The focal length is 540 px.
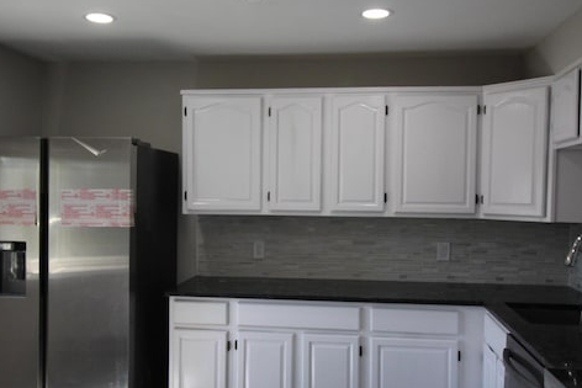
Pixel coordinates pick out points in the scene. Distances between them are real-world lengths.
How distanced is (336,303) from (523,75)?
190 centimetres

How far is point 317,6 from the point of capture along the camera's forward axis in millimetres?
2678

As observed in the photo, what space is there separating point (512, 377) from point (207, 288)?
1.72 m

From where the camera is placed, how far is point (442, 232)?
3.51 metres

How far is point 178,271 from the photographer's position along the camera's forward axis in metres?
3.71

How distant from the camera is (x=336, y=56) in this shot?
3.59m

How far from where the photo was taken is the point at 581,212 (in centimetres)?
281

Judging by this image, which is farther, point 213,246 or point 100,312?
point 213,246

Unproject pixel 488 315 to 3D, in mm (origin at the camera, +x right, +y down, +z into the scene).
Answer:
(1021, 631, 2774)

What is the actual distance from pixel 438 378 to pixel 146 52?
2675mm

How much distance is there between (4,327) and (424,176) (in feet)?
8.40

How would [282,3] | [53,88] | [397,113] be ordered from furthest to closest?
1. [53,88]
2. [397,113]
3. [282,3]

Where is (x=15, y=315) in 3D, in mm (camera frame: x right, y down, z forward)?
(-1539, 682, 2991)

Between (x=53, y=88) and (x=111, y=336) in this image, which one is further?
(x=53, y=88)

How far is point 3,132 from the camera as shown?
3.46 metres

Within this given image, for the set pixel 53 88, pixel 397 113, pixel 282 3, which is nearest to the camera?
pixel 282 3

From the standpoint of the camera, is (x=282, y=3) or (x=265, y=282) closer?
(x=282, y=3)

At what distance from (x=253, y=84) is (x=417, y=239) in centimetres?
151

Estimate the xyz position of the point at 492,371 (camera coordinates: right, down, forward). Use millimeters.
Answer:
(1003, 884, 2662)

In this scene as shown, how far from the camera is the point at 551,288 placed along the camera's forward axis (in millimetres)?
3296

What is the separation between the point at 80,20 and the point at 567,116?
8.29ft

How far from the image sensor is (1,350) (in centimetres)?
300

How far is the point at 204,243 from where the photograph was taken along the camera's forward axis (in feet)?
12.1
